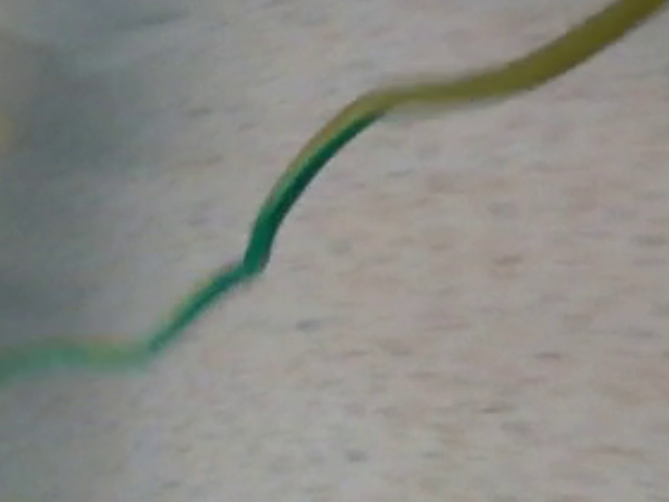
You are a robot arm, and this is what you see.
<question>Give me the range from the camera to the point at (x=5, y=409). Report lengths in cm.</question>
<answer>51.1cm.</answer>
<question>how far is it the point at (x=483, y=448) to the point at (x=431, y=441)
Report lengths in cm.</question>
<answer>1.8cm.</answer>
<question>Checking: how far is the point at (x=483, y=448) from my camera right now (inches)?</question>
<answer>8.1in.</answer>
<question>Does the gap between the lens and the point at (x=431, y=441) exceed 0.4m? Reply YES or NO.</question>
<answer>NO.</answer>
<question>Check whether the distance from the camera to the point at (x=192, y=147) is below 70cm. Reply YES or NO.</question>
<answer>YES.</answer>
